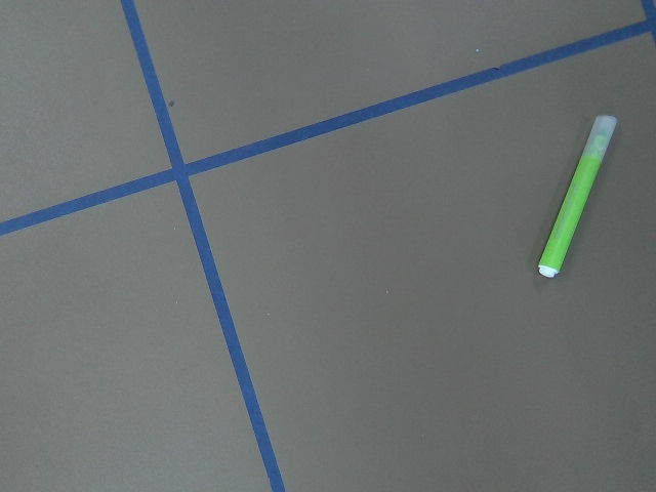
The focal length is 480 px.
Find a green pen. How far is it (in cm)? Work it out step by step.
Pixel: (602, 130)
Edges: (545, 276), (607, 115)
Apparent span = √((607 - 545)² + (276 - 115)²) = 173 px
True span ≈ 13.5 cm
Depth = focal length × true span / apparent span = 480 × 13.5 / 173 = 37.5 cm
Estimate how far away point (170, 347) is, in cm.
38.1
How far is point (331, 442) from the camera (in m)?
0.379
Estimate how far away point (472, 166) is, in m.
0.382
